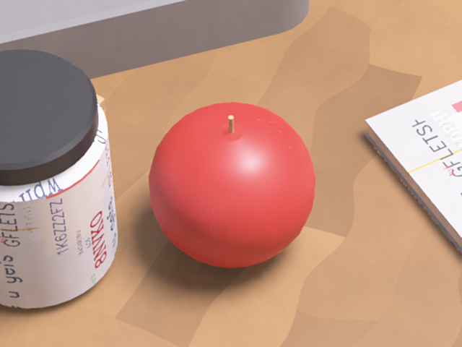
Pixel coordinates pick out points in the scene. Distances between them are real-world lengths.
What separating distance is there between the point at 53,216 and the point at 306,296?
0.14 meters

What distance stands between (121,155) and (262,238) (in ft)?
0.41

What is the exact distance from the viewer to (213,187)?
2.536 ft

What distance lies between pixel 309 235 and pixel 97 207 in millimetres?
120

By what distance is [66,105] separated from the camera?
755mm

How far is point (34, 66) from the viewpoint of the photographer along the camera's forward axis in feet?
2.53

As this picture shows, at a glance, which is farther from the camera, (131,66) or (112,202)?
(131,66)

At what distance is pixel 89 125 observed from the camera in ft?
2.46

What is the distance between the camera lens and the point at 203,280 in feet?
2.69

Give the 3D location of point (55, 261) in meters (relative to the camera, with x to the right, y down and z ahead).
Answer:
(-0.083, 0.042, 0.781)

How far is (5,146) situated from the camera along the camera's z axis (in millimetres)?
739

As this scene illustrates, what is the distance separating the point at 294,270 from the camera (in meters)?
0.82

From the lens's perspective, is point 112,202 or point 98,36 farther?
point 98,36

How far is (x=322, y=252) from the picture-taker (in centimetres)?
83.2

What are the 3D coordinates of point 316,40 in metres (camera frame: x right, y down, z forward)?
(0.049, -0.076, 0.934)

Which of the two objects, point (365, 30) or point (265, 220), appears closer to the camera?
point (265, 220)

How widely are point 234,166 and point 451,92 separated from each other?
0.17 meters

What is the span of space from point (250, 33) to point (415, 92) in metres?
0.10

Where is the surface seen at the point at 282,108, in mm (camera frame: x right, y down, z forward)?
(28, -36, 899)

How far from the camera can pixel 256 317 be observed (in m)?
0.81

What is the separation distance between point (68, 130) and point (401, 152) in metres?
0.20
